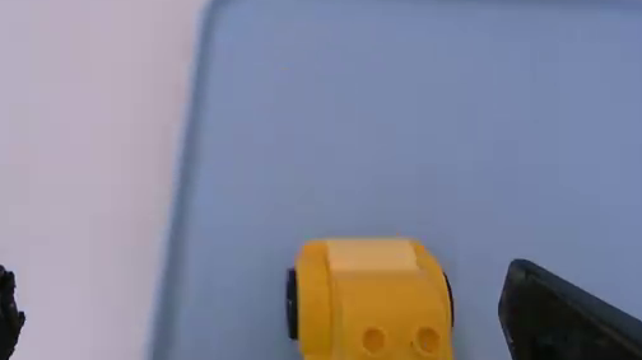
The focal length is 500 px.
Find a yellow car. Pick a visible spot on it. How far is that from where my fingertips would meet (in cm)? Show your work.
Where the fingertips would meet: at (258, 291), depth ≈ 9.5 cm
Yellow car: at (373, 319), depth ≈ 15.5 cm
Ahead = object depth - fingertip depth = 15.5 - 9.5 = 6.0 cm
Right of the fingertips ≈ 3.6 cm
Down from the fingertips ≈ 3.1 cm
Distance = sqrt(ahead^2 + right^2 + down^2) = sqrt(6.0^2 + 3.6^2 + 3.1^2) = 7.7 cm
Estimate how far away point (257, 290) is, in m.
0.214
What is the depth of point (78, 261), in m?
0.224
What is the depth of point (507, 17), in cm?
27.8
